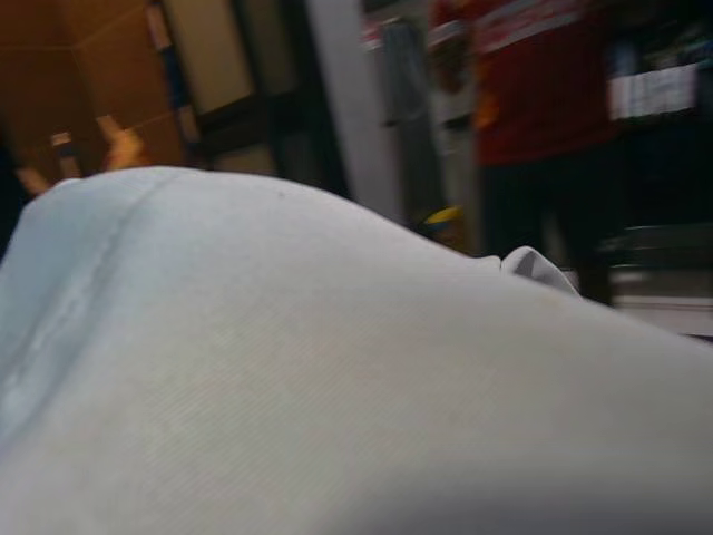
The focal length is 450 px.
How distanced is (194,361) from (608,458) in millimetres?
59

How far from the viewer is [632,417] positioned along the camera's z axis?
6.4 cm

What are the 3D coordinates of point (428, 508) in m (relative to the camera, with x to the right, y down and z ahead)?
(0.010, 0.033, 0.060)

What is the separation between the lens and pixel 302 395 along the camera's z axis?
0.203ft

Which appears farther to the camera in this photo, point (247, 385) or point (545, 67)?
point (545, 67)

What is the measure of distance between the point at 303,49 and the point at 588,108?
605mm

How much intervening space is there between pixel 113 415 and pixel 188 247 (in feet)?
0.084

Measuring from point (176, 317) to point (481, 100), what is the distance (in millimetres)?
1052

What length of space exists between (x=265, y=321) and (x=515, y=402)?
0.123 feet

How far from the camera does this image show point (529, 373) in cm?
6.5

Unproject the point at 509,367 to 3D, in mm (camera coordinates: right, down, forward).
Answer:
(22, 16, 66)

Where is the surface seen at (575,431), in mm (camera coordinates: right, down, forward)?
(31, 24, 62)

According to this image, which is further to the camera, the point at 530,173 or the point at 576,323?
the point at 530,173

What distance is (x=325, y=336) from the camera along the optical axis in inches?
2.57

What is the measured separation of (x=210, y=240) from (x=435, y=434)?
44 mm

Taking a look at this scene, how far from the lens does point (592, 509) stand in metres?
0.063

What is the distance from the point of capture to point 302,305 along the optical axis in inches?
2.63

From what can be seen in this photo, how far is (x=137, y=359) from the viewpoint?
0.207 ft

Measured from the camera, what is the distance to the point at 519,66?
940 millimetres

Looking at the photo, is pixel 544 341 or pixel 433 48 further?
pixel 433 48

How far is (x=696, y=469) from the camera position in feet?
0.210
